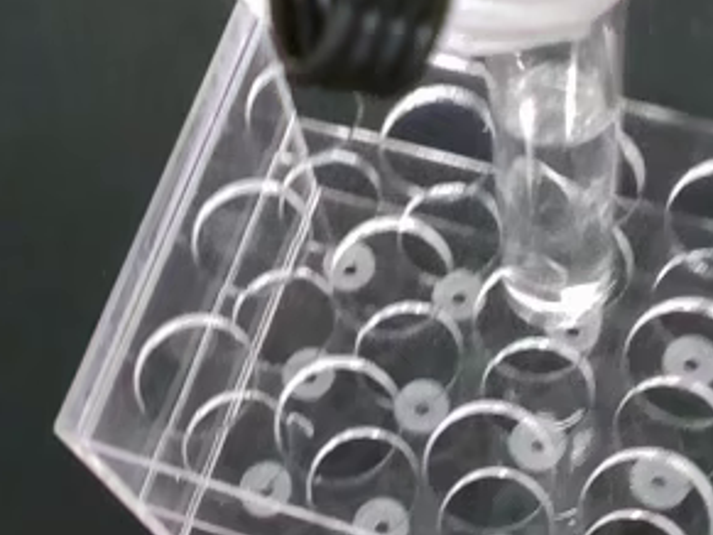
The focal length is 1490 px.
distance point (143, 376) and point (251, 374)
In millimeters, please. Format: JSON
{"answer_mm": 62}
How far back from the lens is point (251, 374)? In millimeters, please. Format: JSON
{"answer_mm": 304}
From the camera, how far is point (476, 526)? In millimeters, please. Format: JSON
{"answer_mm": 289}
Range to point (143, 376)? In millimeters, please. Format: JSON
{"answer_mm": 243}
